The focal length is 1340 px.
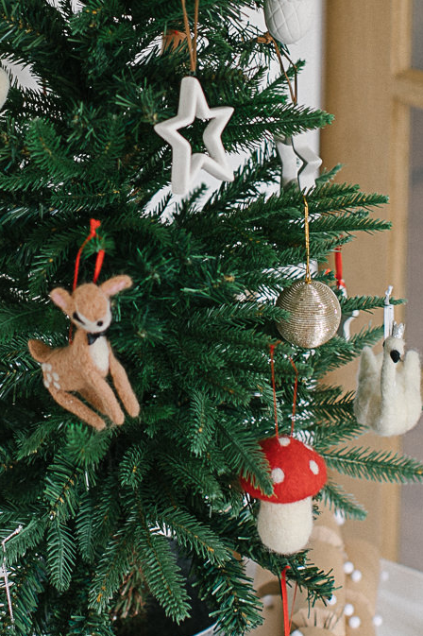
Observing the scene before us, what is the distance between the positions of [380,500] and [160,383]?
99cm

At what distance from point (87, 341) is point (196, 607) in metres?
0.37

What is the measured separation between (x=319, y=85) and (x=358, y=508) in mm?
770

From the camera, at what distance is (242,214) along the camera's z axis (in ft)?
3.15

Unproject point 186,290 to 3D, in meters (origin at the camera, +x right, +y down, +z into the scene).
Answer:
(-0.02, -0.02, 0.94)

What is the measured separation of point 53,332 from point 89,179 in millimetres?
116

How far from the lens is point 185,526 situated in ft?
3.22

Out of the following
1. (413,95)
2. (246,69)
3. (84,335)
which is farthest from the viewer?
(413,95)

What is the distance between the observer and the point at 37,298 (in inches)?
40.3

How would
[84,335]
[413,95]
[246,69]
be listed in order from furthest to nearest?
[413,95] → [246,69] → [84,335]

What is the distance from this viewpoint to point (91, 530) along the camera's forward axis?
0.98m

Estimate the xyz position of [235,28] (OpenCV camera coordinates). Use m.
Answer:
(0.02, -0.25, 1.15)

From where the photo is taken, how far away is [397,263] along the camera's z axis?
176 centimetres

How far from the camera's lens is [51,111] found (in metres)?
0.99

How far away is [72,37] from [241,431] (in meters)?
0.31

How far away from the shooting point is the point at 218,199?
1.00 meters

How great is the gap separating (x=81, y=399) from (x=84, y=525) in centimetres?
12

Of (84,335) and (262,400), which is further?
(262,400)

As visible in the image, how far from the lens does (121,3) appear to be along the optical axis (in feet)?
3.08

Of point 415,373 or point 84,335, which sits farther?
point 415,373

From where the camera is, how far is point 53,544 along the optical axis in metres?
0.95

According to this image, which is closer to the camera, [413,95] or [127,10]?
[127,10]

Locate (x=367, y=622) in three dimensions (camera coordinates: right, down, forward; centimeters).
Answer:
(14, 27, 126)
